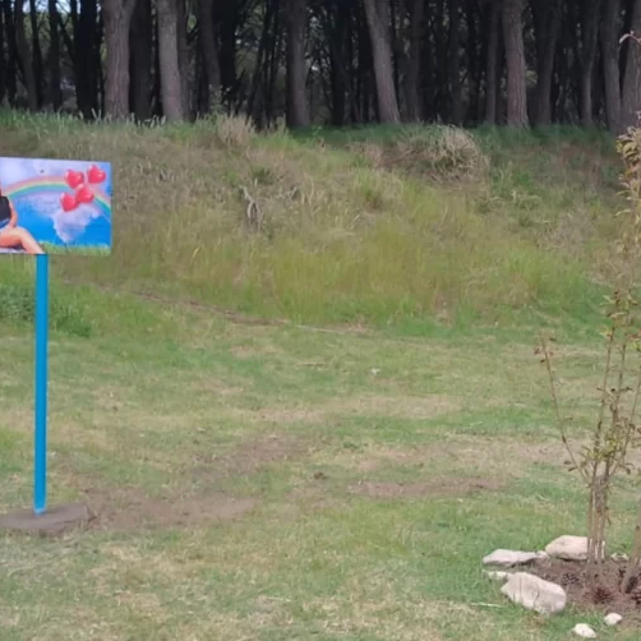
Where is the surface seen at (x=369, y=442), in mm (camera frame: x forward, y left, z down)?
(7289, -324, 804)

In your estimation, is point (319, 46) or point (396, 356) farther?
point (319, 46)

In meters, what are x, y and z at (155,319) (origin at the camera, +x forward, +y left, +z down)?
(11.41, 1.69, 0.00)

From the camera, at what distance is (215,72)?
2290 centimetres

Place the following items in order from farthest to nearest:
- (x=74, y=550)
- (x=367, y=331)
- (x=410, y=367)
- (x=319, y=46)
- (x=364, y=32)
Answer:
(x=319, y=46) → (x=364, y=32) → (x=367, y=331) → (x=410, y=367) → (x=74, y=550)

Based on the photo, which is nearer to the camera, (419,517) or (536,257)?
(419,517)

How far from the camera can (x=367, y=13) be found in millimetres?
20473

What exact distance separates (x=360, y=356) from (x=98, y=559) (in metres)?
6.31

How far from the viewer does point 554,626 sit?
4172 millimetres

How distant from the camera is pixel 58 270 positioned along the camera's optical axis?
1275cm

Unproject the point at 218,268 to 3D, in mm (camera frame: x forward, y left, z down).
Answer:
(13374, 1213, -616)

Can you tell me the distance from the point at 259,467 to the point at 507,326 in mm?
7449

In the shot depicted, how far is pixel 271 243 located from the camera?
46.6 feet

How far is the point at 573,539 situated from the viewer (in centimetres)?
490

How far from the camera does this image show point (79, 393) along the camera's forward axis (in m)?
8.31

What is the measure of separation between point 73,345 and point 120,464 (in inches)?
151

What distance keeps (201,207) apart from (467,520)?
31.7 feet

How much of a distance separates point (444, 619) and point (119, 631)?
1.22 m

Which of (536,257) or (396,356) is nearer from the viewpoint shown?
(396,356)

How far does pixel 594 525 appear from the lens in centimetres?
446

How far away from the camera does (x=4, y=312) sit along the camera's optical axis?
10722mm

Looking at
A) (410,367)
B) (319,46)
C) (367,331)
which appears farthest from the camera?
(319,46)

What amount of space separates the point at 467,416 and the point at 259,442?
189 cm
